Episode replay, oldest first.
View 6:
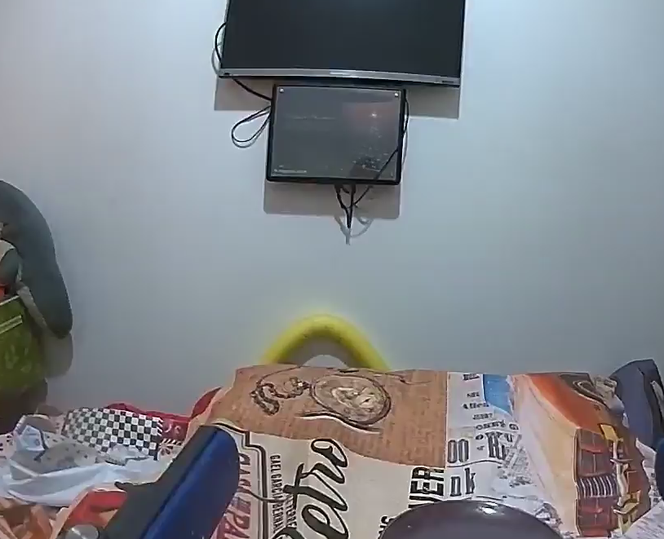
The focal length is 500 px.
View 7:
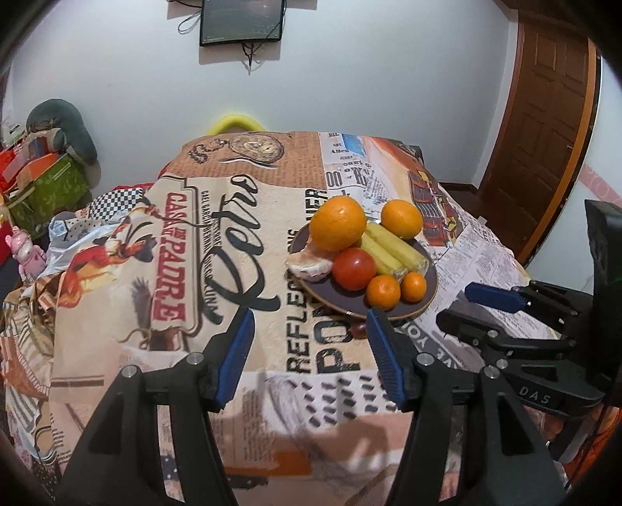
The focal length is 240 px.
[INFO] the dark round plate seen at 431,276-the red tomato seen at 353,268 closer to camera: The red tomato.
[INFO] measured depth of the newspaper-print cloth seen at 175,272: 0.8 ft.
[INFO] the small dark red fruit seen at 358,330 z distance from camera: 0.7 ft.
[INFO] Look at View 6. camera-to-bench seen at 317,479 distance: 1.8 ft.
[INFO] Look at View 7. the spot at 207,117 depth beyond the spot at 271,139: 1.6 ft.
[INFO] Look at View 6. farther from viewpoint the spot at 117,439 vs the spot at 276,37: The spot at 276,37.
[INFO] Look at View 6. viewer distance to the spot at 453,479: 1.9 ft.
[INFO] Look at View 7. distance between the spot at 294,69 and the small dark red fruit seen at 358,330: 4.2 ft.
